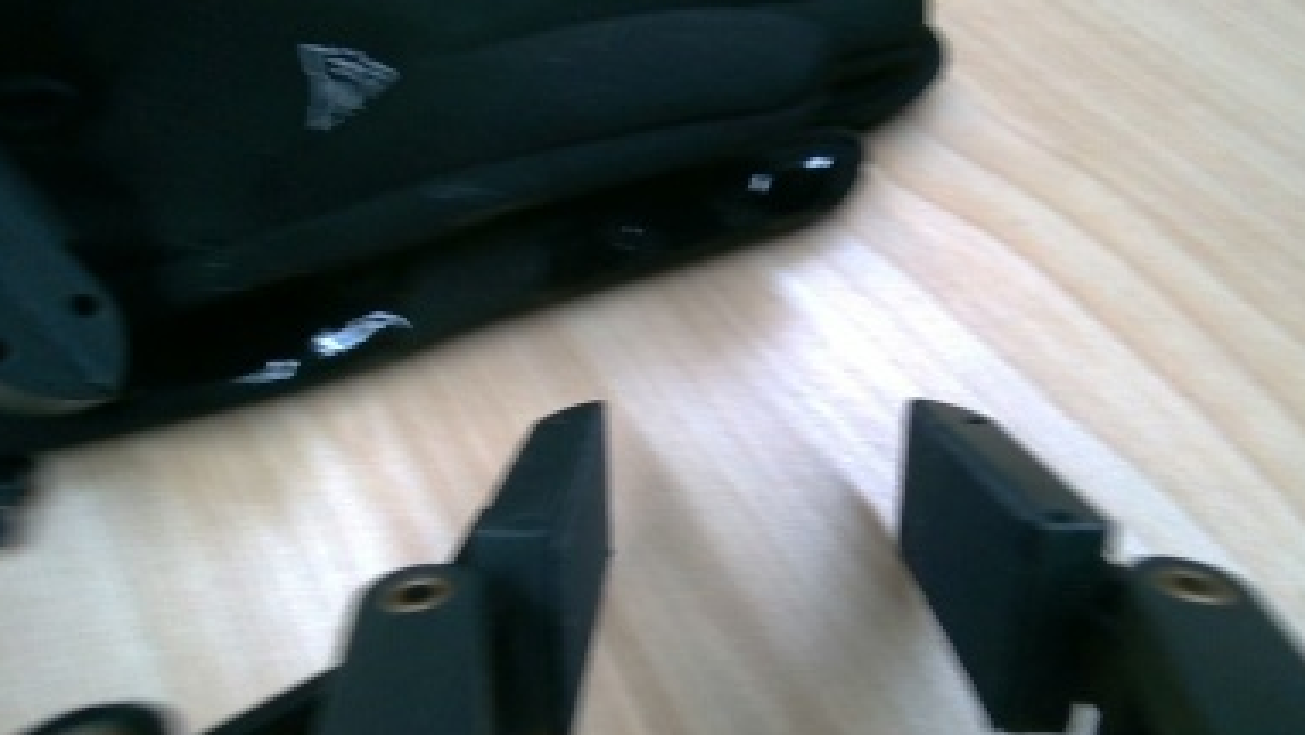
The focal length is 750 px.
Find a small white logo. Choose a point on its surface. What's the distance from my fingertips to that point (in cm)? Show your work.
Where the fingertips would meet: pixel (751, 449), depth: about 11.2 cm
Small white logo: pixel (350, 76), depth: about 11.5 cm
Forward = object depth - fingertip depth = 11.5 - 11.2 = 0.3 cm
Right of the fingertips: about -6.2 cm
Down from the fingertips: about -5.8 cm
Distance = sqrt(forward^2 + right^2 + down^2) = sqrt(0.3^2 + (-6.2)^2 + (-5.8)^2) = 8.5 cm
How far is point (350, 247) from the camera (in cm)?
11.5
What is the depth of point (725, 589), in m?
0.110
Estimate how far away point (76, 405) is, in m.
0.101
